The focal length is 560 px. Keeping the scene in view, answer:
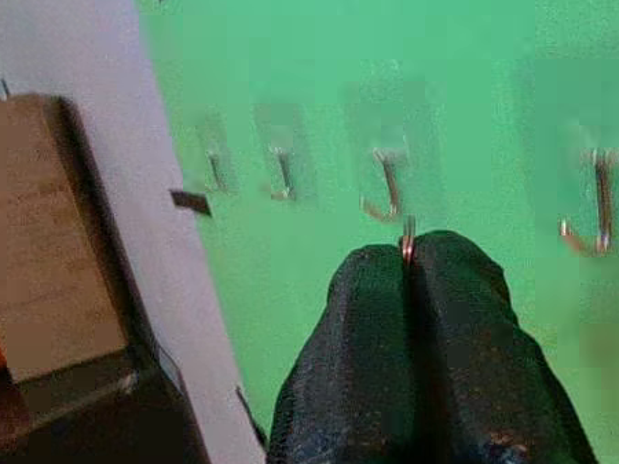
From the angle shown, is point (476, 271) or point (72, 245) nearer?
point (476, 271)

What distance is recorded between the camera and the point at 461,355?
0.07 metres

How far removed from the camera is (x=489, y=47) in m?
0.13

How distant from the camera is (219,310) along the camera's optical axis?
1.652 feet

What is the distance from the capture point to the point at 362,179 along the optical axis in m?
0.21

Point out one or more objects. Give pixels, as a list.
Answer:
- thin key ring [406,247]

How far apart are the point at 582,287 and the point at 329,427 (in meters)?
0.10

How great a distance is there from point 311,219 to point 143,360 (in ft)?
2.21

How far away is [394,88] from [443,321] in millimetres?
118

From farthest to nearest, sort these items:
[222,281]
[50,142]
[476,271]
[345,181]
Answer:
[50,142] → [222,281] → [345,181] → [476,271]

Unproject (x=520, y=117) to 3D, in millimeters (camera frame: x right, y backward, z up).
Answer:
(52, -133, 28)

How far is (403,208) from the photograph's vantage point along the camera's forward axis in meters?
0.19

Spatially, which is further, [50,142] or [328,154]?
[50,142]

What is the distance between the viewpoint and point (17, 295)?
86.7cm

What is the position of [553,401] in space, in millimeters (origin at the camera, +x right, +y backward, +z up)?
(28, -63, -20)

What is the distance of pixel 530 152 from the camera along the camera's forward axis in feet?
0.44

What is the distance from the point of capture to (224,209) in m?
0.37

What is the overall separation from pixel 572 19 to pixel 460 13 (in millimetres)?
34
